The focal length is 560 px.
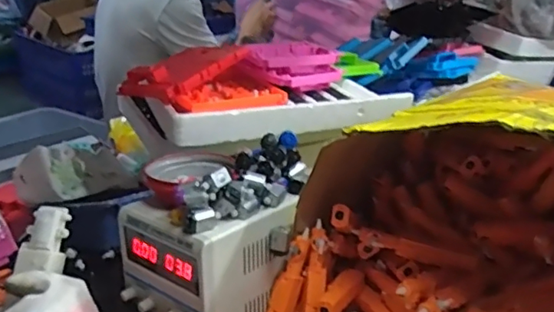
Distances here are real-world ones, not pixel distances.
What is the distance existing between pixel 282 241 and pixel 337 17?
1.335 m

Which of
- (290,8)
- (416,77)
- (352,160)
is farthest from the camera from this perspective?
(290,8)

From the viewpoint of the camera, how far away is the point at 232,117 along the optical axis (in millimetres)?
668

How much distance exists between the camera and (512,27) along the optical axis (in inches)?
45.73

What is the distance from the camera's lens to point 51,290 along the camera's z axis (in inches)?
20.82

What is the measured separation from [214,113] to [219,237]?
0.689ft

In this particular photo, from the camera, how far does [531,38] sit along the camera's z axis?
1.156 meters

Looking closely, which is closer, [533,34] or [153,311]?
[153,311]

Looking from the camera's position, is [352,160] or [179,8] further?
[179,8]

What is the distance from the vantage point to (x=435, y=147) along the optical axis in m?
0.632

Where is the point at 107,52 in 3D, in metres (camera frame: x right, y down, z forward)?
(-0.397, -0.242, 1.303)

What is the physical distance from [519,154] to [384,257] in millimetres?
187

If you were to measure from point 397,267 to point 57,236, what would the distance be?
1.155ft

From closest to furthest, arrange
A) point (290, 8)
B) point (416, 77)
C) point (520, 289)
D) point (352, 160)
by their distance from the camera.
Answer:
1. point (520, 289)
2. point (352, 160)
3. point (416, 77)
4. point (290, 8)

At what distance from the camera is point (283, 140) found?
0.570m

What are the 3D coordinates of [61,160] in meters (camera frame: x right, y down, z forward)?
(-0.278, 0.005, 0.717)

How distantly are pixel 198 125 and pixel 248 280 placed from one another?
0.207 meters

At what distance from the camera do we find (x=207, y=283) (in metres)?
0.489

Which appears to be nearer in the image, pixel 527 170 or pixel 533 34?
pixel 527 170

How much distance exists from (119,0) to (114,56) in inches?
5.01

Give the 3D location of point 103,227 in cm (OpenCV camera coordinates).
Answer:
(-20.0, 8.2, 63.9)

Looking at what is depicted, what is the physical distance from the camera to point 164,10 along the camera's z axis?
1.224 metres

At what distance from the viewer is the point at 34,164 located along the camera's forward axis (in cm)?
68.8
